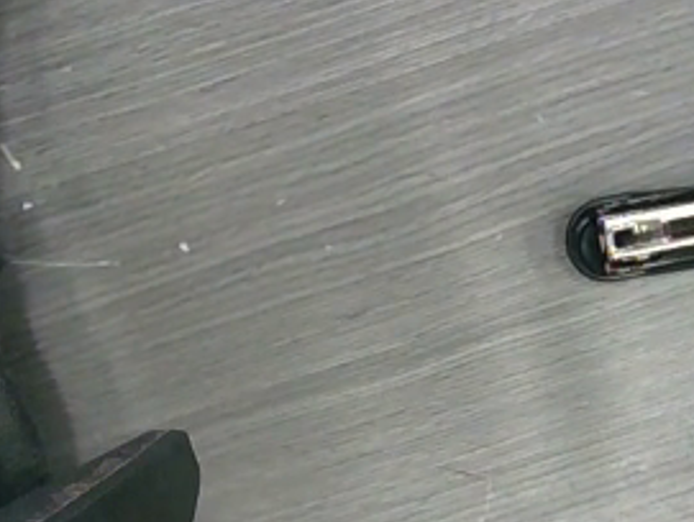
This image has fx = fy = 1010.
How far is the point at (608, 136) from where the picture was taken?
Looks like 0.338 m.
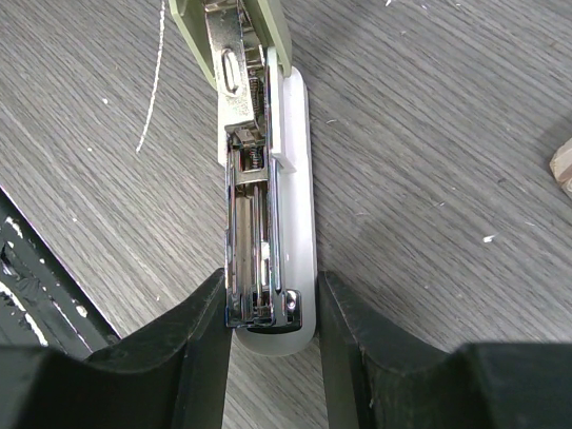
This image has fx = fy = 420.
How far is the point at (53, 330) from where the picture was taken?
Looks like 0.181 m.
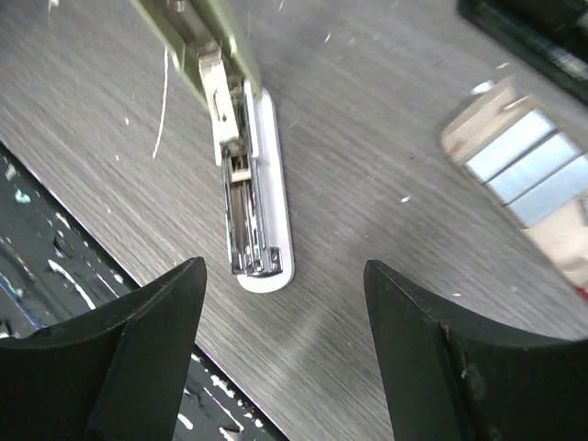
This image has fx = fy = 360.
How far is the point at (545, 135) from where the picture was taken?
Looks like 0.152 m.
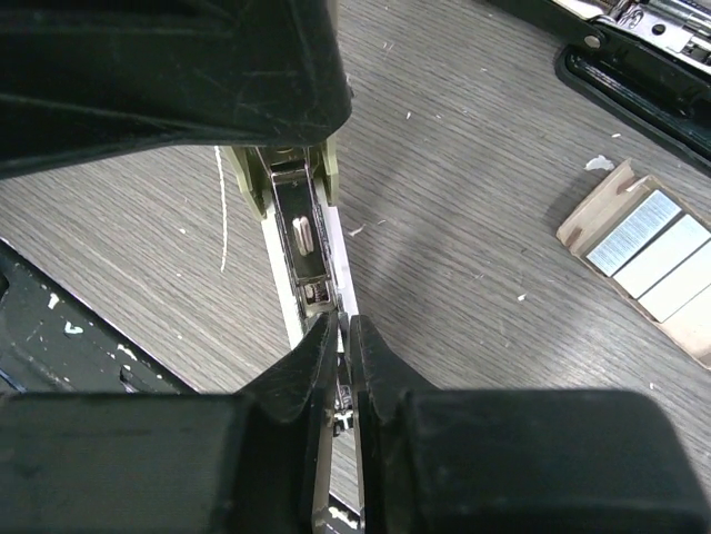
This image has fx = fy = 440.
How far is the point at (158, 369) from where the picture was taken?
Looks like 0.234 m.
